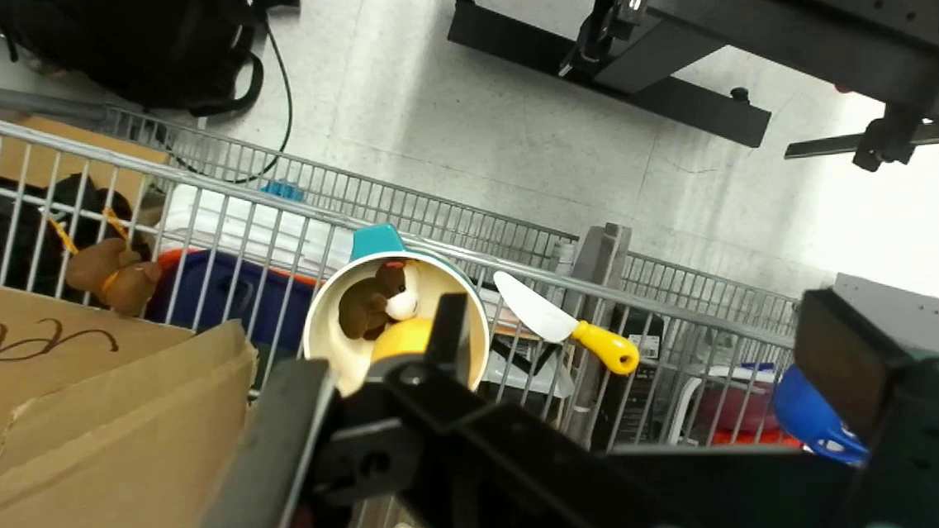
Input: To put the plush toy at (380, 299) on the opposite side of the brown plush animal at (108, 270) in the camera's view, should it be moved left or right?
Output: Left
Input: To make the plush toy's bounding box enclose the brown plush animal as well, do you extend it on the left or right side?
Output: Left
